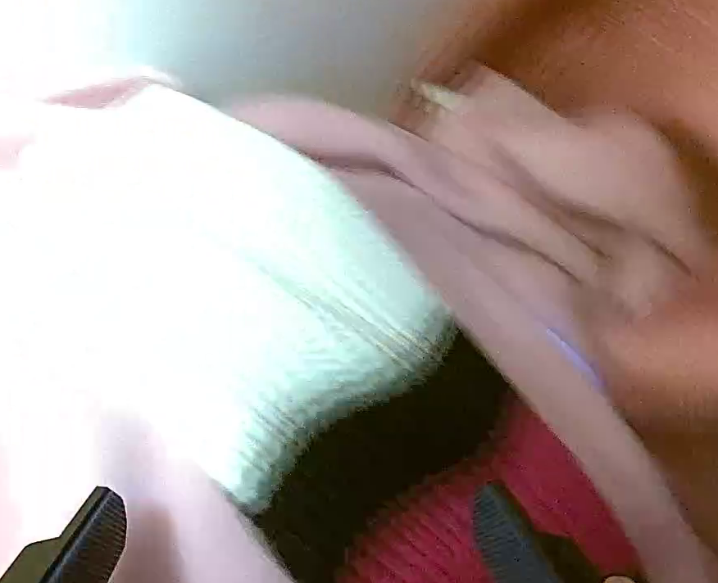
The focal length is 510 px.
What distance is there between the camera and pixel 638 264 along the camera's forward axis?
0.795 feet

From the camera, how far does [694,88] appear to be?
0.194 meters

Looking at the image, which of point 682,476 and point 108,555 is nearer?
point 108,555

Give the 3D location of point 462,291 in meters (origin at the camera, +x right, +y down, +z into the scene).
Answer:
(0.048, 0.000, 0.232)

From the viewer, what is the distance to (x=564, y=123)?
0.232 meters

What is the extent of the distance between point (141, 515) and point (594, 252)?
25.4 cm

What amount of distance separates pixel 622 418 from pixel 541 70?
0.200 m

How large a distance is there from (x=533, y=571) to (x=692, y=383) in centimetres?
17.3

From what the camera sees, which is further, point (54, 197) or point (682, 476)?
point (682, 476)

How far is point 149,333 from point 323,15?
0.239m

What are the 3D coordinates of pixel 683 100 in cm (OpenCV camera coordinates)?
(16.6, -10.0, 20.5)

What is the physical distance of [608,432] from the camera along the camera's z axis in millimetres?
220

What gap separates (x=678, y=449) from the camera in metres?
0.231

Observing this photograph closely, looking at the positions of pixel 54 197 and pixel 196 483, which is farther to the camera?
pixel 54 197

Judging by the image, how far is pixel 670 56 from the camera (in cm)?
19.9

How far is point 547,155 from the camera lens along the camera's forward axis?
0.239 metres

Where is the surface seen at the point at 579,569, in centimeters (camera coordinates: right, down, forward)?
(4.3, 5.0, 7.8)

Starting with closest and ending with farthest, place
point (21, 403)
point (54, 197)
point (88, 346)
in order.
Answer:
point (21, 403)
point (88, 346)
point (54, 197)

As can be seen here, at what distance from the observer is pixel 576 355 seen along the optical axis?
0.238 m

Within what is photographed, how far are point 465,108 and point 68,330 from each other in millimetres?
238

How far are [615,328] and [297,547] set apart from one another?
0.199 metres

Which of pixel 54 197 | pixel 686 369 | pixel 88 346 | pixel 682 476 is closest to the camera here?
pixel 88 346

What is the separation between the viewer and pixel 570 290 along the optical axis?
26.2cm
